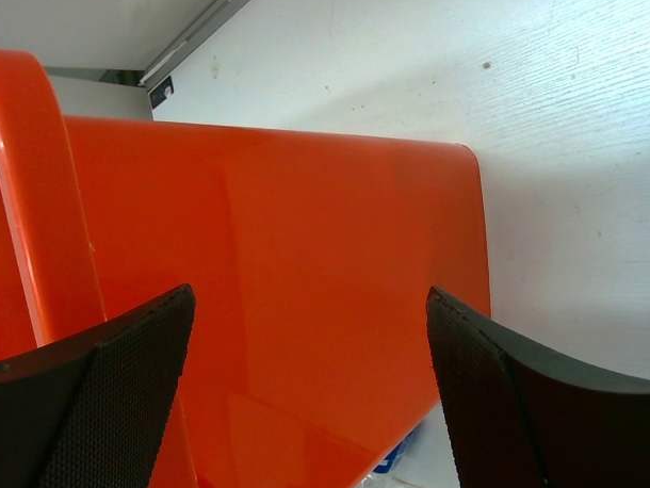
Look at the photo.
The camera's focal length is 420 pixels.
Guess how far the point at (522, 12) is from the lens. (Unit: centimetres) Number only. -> 35.6
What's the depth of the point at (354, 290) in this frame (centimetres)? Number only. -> 26.2
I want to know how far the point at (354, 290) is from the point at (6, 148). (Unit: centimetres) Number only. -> 18.7
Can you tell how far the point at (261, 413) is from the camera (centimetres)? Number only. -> 20.4
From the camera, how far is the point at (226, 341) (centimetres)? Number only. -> 19.1
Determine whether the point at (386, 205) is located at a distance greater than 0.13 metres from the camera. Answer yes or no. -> Yes.
